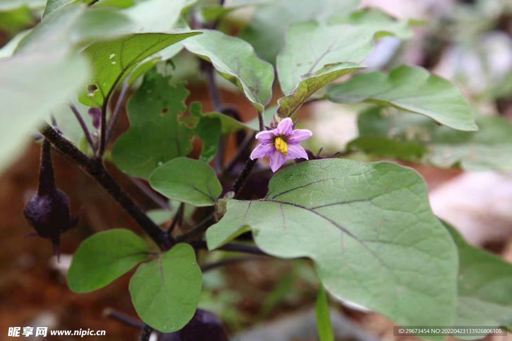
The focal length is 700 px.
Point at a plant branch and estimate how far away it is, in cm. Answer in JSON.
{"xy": [108, 185], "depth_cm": 47.6}
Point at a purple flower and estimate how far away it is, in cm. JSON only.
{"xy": [281, 144], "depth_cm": 42.8}
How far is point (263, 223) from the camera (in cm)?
38.6
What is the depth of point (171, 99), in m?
0.514
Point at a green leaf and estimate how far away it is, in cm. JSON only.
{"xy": [356, 236], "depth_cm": 37.9}
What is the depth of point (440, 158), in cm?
61.8
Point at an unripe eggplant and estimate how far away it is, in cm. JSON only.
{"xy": [48, 204], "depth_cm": 47.2}
